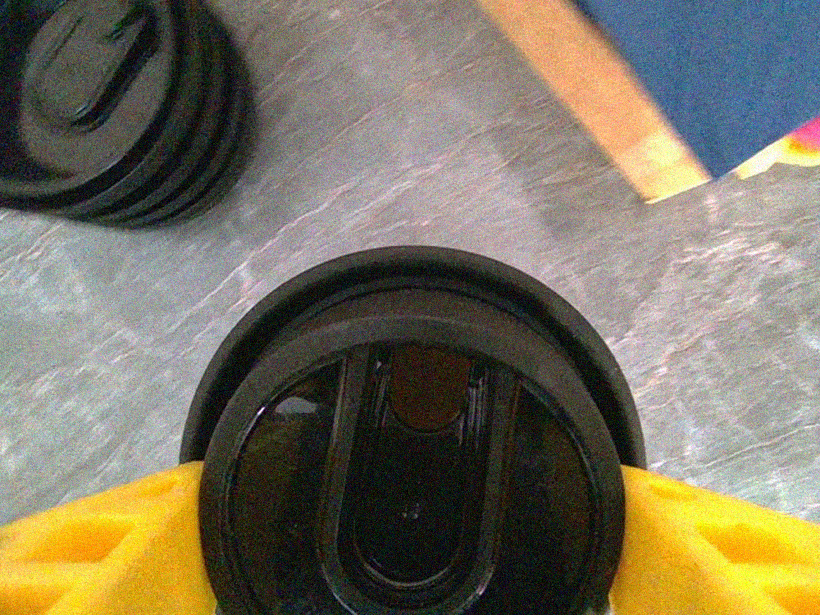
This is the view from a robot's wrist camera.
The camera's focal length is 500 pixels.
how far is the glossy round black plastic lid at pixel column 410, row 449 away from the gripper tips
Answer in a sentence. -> I'd put it at 0.012 m.
